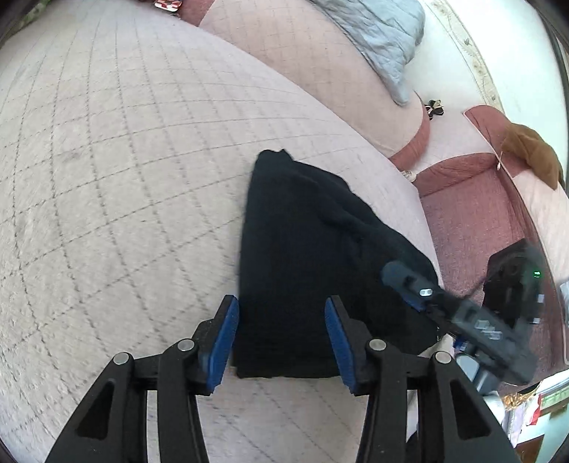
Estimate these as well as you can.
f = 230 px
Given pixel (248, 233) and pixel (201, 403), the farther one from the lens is pixel (248, 233).
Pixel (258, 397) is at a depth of 4.8in.
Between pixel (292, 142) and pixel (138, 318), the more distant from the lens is pixel (292, 142).
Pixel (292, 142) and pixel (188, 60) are 7.6in apart.
